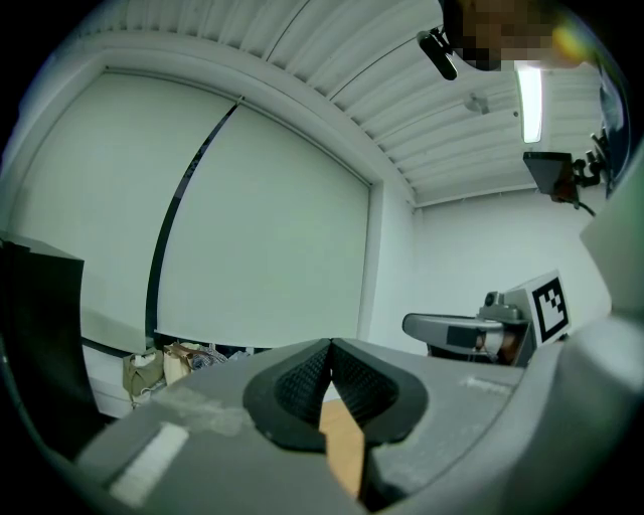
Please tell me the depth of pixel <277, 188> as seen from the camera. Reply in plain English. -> Somewhere near 1.07 m.
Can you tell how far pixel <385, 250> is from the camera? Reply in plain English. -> Estimated at 1.56 m.
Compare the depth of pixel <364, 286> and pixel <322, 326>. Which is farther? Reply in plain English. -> Pixel <364, 286> is further away.
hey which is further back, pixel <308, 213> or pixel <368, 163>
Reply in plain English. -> Pixel <368, 163> is farther.
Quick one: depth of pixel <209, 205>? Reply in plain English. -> It's 0.81 m away.
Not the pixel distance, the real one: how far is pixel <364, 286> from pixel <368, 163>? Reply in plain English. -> Estimated: 1.31 m.
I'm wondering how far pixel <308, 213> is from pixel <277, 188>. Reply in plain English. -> It's about 0.32 m.
